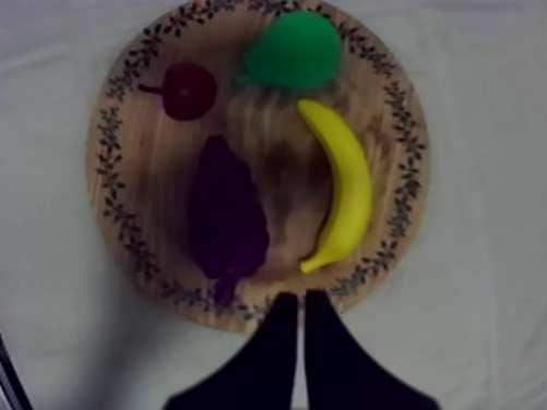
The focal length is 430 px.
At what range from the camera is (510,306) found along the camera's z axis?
40.4 cm

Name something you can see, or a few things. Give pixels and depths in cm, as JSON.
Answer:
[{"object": "banana", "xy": [344, 185], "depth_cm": 33.7}]

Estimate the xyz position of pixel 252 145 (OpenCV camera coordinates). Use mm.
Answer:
(-17, -50, 353)

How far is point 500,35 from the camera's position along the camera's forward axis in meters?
0.380

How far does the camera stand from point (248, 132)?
0.352 m

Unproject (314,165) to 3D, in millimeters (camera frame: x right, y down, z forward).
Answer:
(35, -34, 361)

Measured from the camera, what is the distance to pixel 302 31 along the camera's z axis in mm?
305

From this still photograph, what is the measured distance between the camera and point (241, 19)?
0.338m

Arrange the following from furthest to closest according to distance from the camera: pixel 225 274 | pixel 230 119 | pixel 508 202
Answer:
pixel 508 202
pixel 230 119
pixel 225 274

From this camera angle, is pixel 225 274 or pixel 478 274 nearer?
pixel 225 274

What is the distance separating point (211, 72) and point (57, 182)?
16.3 centimetres

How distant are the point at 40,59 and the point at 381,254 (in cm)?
35.7

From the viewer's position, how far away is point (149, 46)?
1.077 ft

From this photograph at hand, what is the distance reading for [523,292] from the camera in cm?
40.5

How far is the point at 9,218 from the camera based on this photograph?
0.329 metres

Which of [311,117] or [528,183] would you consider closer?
[311,117]

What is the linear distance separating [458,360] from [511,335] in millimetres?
75

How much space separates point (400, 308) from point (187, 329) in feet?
0.649
